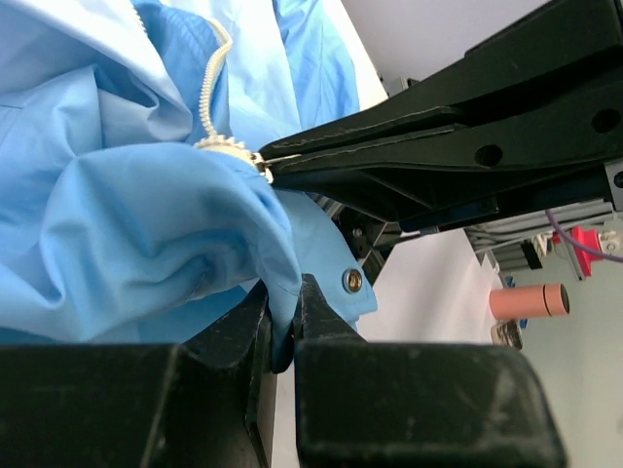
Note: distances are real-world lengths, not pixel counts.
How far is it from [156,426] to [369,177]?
134 millimetres

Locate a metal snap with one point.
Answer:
[352,281]

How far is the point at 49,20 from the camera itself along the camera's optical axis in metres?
0.171

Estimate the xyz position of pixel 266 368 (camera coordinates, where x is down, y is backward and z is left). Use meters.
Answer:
(0.030, -0.089, 0.009)

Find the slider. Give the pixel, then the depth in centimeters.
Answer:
[267,163], 14.5 centimeters

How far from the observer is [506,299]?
2.576ft

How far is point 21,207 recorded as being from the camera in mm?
194

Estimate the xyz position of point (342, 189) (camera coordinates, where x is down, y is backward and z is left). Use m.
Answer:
(-0.021, -0.166, -0.017)

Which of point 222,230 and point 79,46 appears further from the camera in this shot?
point 79,46

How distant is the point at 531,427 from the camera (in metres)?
0.030

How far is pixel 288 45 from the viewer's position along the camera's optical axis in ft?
1.394

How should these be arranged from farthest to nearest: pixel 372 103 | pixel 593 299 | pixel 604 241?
pixel 593 299, pixel 604 241, pixel 372 103

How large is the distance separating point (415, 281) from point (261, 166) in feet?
1.647

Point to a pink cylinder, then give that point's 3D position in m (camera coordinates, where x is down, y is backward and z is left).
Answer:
[526,303], at (0.132, -0.759, -0.445)

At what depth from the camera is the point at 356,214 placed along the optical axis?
1.641 feet

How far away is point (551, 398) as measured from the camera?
83.29 inches

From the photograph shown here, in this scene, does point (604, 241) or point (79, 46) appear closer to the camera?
point (79, 46)

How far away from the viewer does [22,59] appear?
0.645 ft

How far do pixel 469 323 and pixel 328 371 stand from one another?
76.1 centimetres
